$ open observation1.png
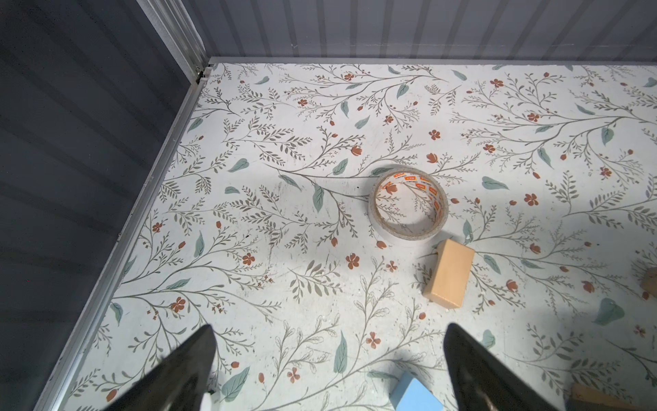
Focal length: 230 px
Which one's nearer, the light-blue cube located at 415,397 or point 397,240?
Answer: The light-blue cube located at 415,397
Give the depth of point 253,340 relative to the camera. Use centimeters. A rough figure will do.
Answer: Roughly 25 centimeters
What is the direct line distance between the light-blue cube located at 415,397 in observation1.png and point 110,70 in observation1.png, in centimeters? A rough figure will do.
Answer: Roughly 54 centimeters
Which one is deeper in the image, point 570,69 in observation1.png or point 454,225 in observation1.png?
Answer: Point 570,69 in observation1.png
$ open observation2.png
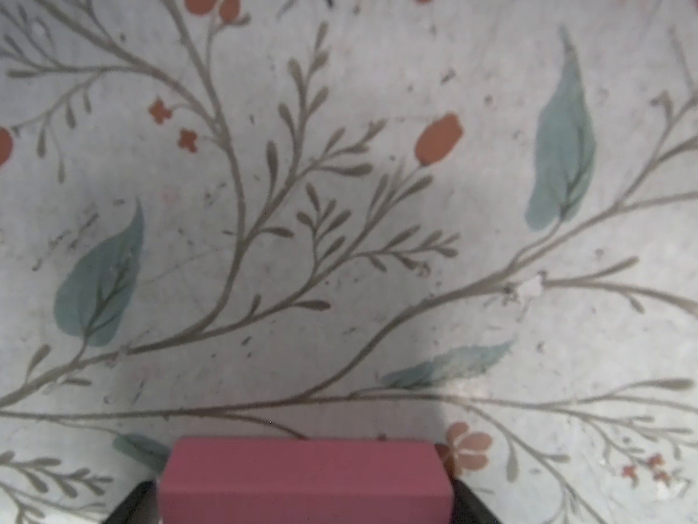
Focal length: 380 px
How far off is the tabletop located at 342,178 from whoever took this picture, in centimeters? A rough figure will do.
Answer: Roughly 8 centimeters
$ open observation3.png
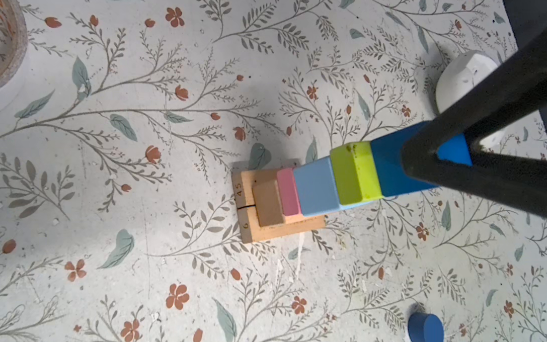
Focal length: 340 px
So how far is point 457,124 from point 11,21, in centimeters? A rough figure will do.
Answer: Roughly 23 centimeters
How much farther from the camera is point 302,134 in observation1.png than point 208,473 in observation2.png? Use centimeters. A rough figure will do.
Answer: 28 centimeters
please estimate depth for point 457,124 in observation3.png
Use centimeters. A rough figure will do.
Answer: Roughly 16 centimeters
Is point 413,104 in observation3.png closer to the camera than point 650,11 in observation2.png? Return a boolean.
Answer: False
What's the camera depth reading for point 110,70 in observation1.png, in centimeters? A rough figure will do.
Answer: Roughly 34 centimeters
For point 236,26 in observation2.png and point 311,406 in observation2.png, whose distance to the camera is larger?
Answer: Point 311,406 in observation2.png
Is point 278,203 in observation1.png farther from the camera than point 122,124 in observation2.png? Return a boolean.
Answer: True
